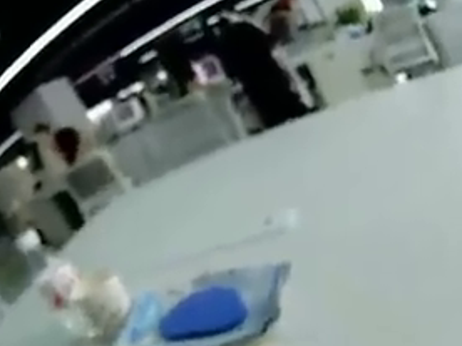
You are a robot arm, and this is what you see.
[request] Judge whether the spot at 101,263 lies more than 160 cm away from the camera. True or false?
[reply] false
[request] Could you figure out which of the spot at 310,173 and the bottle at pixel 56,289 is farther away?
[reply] the spot at 310,173
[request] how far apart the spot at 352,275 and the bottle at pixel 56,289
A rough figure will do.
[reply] ~37 cm
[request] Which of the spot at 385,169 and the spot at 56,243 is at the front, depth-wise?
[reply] the spot at 385,169
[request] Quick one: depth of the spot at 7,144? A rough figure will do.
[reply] ~441 cm
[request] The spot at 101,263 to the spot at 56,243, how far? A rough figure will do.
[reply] ~398 cm
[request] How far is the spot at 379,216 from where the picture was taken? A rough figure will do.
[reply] ~42 cm
